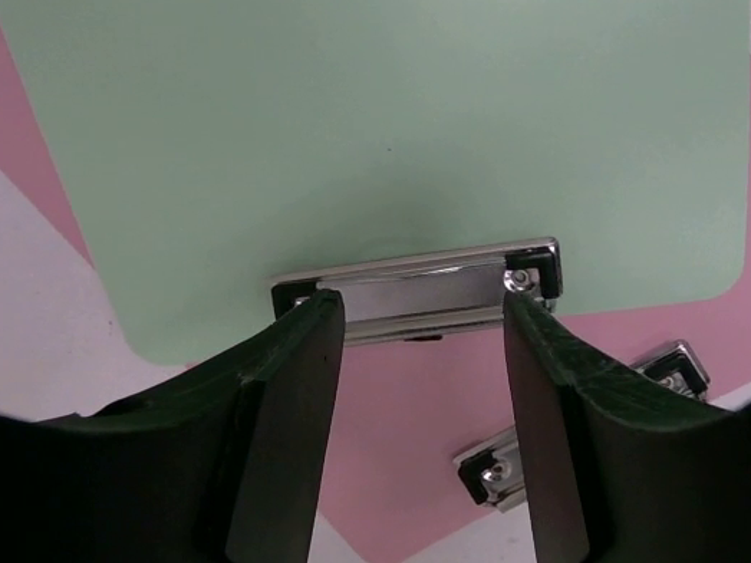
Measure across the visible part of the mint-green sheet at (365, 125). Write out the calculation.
Physical size ~ 22.2 cm
Edges: (42, 125), (747, 125)
Apparent size = 747 - 42 = 705 px
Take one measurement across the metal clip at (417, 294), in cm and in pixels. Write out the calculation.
Physical size ~ 3.1 cm
Edges: (413, 256), (424, 340)
Apparent size = sqrt((424 - 413)**2 + (340 - 256)**2) = 85 px
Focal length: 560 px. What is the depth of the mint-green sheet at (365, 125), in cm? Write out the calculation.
Distance = focal length * physical size / apparent size = 560 * 22.2 / 705 = 17.6 cm
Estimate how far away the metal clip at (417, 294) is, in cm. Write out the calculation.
Distance = focal length * physical size / apparent size = 560 * 3.1 / 85 = 20.4 cm
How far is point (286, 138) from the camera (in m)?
0.18
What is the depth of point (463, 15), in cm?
16.2
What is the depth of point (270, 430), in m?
0.09
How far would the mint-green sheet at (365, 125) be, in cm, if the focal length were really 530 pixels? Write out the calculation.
Distance = focal length * physical size / apparent size = 530 * 22.2 / 705 = 16.7 cm
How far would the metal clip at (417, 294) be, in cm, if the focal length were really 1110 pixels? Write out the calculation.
Distance = focal length * physical size / apparent size = 1110 * 3.1 / 85 = 40.5 cm
